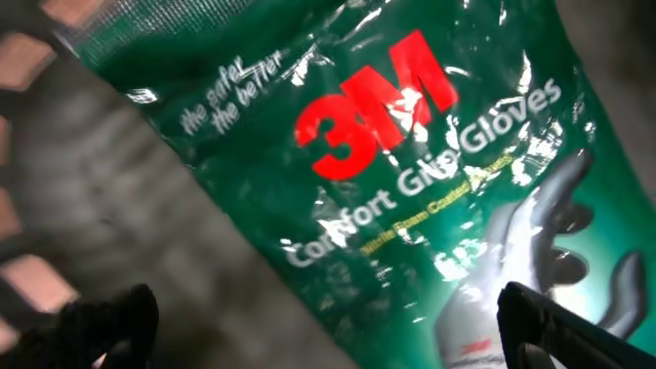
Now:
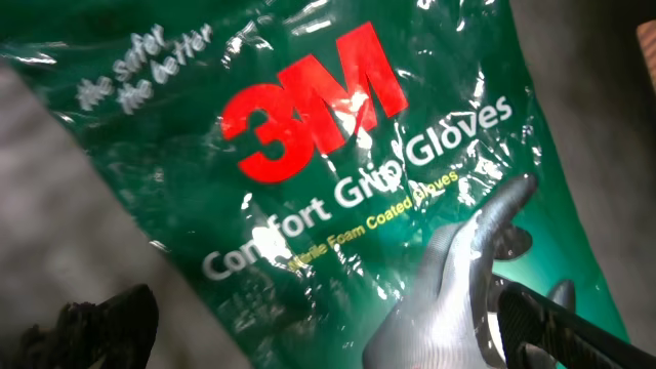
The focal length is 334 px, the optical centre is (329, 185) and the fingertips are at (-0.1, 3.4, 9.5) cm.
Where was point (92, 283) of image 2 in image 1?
[198, 276]
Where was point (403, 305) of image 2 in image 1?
[469, 281]
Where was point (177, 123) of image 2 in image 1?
[260, 136]
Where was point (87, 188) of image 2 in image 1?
[190, 196]
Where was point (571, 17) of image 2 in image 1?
out of view
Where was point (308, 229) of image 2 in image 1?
[376, 217]
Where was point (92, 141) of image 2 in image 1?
[194, 159]
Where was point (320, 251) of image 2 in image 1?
[388, 236]
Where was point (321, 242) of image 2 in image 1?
[389, 228]
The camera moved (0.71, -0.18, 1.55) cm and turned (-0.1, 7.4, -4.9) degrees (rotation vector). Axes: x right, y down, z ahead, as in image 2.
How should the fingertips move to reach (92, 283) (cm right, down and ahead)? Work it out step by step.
In image 1: (198, 276)
Lens distortion: small
Corrected for the turn = (198, 276) rotated by (0.1, -7.4, 4.9) degrees = (137, 267)
Shift in x = 137 - 92 = 45 px
Pixels from centre = 137 - 329 = -192 px
Depth = (focal length * move right - pixels from centre * move ahead) / shift = (334 * 0.71 - (-192) * 1.55) / 45 = (237.14 - (-297.6)) / 45 = 534.74 / 45 = 11.9 cm
Right of the camera ≈ -8.6 cm
Down from the camera ≈ 3.6 cm
From the fingertips = (right, down, depth) - fingertips = (-8.6, 3.6, 11.9) - (-0.1, 3.4, 9.5) = (-8.5, 0.2, 2.4) cm
Between the fingers? no
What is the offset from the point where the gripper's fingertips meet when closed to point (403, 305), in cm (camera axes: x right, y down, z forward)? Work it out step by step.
In image 1: (469, 281)
Lens distortion: small
Corrected for the turn = (469, 281) rotated by (0.1, -7.4, 4.9) degrees = (412, 286)
Shift in y = 286 - 305 = -19 px
Pixels from centre = 286 - 185 = 101 px
Depth = (focal length * move down - pixels from centre * move ahead) / shift = (334 * (-0.18) - 101 * 1.55) / (-19) = (-60.12 - 156.55) / (-19) = -216.67 / (-19) = 11.4 cm
Right of the camera = (x - centre x) * depth / focal length = (403 - 329) * 11.4 / 334 = 2.5 cm
Down from the camera = (y - centre y) * depth / focal length = (305 - 185) * 11.4 / 334 = 4.1 cm
From the fingertips = (right, down, depth) - fingertips = (2.5, 4.1, 11.4) - (-0.1, 3.4, 9.5) = (2.6, 0.7, 1.9) cm
Between the fingers? maybe
